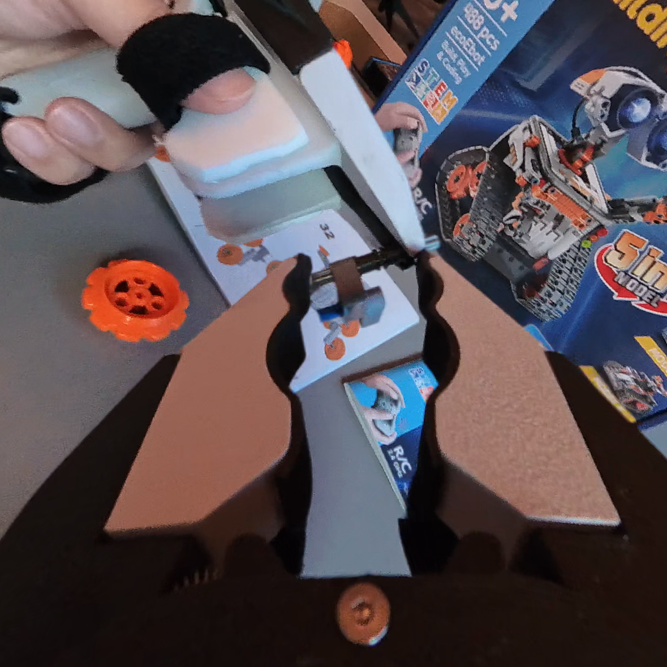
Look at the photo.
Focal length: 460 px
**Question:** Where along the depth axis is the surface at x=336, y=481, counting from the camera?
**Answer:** About 21.7cm.

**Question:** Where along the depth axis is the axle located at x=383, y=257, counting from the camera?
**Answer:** About 14.5cm.

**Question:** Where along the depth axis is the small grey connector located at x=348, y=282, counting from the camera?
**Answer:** About 14.0cm.

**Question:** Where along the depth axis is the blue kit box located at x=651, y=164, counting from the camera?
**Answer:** About 24.7cm.

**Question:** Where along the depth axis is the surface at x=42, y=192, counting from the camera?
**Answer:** About 16.7cm.

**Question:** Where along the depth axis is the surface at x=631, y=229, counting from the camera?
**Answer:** About 26.4cm.

